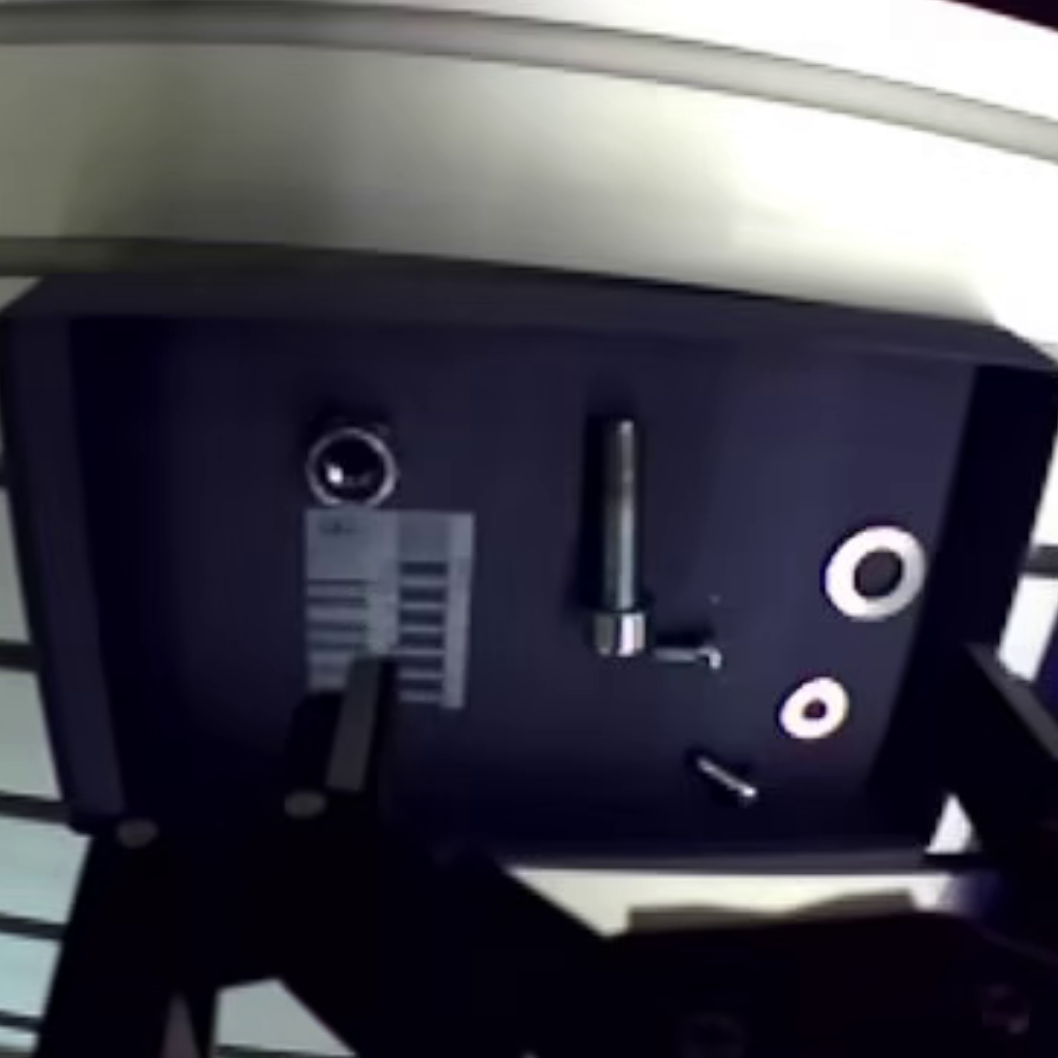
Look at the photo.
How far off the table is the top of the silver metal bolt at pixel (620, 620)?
It reaches 2.1 centimetres.

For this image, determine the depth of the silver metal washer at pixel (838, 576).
Its depth is about 24.2 centimetres.

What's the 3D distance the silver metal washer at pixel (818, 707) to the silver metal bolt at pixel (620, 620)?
It comes to 6.5 centimetres.

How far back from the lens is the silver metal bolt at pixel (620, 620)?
It's 23.3 centimetres away.

